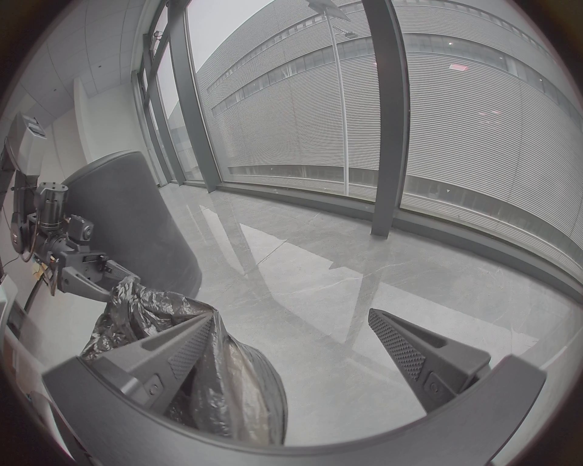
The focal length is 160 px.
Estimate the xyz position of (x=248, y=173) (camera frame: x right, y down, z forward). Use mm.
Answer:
(-310, -435, 1080)

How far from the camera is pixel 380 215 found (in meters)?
0.488

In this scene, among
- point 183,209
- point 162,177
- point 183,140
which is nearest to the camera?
point 183,209

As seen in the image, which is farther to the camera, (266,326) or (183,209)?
(183,209)

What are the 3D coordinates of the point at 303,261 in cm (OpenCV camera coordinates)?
(3.9, 8.9, 49.8)

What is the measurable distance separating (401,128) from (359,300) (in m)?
0.462

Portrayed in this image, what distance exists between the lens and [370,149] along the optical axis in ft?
1.677

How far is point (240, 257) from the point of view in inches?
22.37

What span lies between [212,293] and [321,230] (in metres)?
0.451

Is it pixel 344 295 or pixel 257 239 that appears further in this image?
pixel 257 239

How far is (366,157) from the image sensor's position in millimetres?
539

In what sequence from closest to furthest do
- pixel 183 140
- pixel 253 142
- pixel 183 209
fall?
pixel 253 142 < pixel 183 209 < pixel 183 140

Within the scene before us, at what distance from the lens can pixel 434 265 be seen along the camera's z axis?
14.31 inches

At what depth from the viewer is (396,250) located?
45.0 centimetres

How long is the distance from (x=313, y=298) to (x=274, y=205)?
606 mm

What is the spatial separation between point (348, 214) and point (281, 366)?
587 mm

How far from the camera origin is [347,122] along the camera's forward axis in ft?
1.656

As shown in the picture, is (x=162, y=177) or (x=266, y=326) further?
(x=162, y=177)

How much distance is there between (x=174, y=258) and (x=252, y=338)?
0.294 meters

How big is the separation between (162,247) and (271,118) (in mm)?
767

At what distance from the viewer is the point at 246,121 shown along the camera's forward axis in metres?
0.810

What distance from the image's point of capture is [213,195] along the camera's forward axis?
1295 millimetres

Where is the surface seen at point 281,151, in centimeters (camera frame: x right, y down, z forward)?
(-5.5, -44.6, 79.0)
